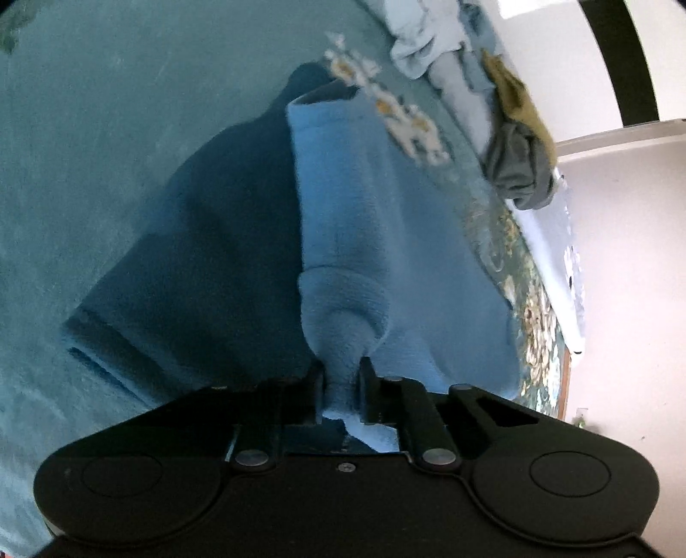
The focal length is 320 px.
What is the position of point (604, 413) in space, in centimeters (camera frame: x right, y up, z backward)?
(169.6, -82.8, -148.4)

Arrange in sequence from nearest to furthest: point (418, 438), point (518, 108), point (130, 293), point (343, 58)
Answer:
point (418, 438), point (130, 293), point (343, 58), point (518, 108)

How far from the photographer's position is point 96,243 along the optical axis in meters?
0.128

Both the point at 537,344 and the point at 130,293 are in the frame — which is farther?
the point at 537,344

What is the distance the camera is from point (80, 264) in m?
0.121

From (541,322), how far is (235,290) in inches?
31.45

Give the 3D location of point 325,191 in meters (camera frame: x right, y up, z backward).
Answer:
(-0.011, 0.048, -0.155)

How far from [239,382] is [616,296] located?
274.1 cm

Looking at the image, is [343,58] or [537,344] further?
[537,344]

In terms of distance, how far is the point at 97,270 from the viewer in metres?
0.128

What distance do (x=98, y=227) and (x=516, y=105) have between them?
616mm

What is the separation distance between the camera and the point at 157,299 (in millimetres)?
130

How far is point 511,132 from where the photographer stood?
0.453 metres

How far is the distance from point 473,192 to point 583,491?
496 mm

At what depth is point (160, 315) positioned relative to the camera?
13.0 centimetres

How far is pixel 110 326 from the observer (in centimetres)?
11.1

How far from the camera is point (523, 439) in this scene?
0.202 ft

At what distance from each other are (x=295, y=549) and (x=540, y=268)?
83.8 cm

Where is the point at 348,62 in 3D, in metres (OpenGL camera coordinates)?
(0.001, 0.257, -0.301)

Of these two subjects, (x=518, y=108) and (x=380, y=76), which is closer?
(x=380, y=76)

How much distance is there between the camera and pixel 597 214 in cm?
227.1

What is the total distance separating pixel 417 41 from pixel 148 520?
0.504m

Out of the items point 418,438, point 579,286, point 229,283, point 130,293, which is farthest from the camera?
point 579,286
